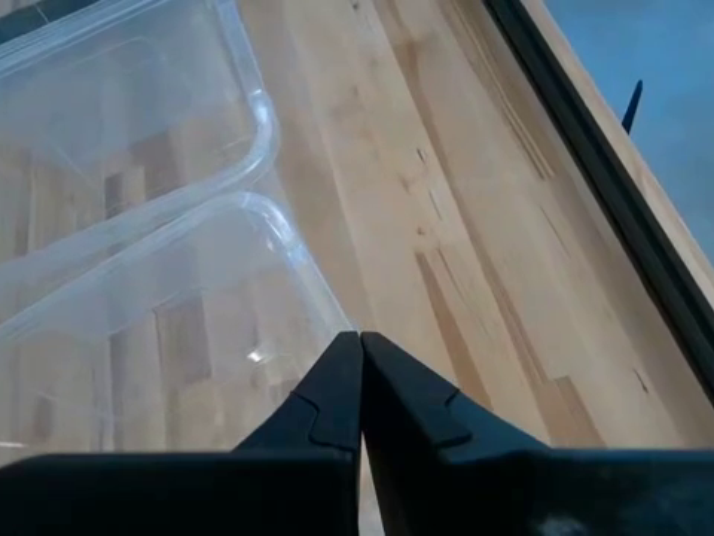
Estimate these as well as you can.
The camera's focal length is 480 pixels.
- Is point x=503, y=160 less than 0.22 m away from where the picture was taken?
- no
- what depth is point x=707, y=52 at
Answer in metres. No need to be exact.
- Estimated at 1.43 m.
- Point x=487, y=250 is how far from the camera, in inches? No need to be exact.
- Point x=487, y=250 sits about 15 in away.
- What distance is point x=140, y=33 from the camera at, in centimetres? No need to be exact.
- Close to 36 cm.
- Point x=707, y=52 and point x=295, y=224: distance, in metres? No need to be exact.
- 1.55 m or so.
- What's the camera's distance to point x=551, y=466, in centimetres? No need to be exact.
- 4 cm from the camera.
